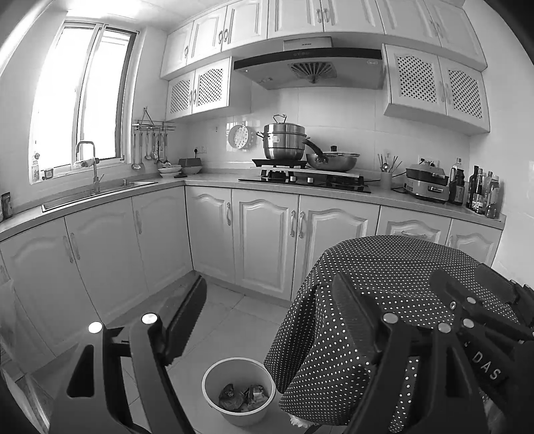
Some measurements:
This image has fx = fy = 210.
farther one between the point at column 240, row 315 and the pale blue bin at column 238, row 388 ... point at column 240, row 315
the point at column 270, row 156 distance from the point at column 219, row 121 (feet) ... 2.8
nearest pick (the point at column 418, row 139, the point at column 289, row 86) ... point at column 418, row 139
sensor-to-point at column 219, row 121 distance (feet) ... 5.7
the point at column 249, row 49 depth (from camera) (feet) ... 3.5
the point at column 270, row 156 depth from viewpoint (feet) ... 4.2
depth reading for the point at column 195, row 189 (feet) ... 4.3
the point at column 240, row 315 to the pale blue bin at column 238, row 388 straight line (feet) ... 1.9
